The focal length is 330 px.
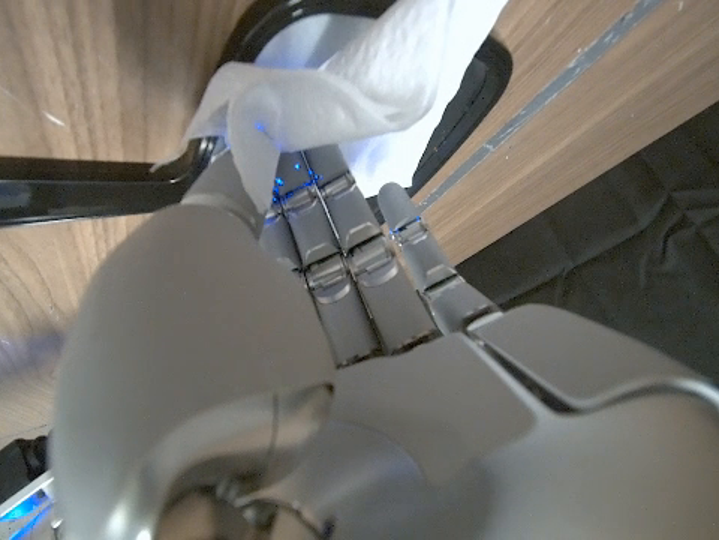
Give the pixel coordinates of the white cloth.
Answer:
[348, 75]

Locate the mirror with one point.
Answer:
(468,90)

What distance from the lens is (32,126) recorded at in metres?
0.094

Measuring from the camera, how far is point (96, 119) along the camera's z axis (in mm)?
102

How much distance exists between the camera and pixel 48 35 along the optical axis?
0.258 feet

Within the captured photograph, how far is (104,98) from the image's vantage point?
0.323 ft

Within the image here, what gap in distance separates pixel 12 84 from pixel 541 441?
0.149 m

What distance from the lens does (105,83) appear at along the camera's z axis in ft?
0.312

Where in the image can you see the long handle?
[20, 189]

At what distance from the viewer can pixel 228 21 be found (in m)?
0.099

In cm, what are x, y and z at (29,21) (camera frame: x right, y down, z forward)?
(-8.4, -5.8, 7.4)

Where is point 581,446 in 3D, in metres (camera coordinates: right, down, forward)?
(0.033, 0.025, 0.055)

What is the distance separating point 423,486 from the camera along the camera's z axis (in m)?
0.053

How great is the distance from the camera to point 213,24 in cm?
9.7
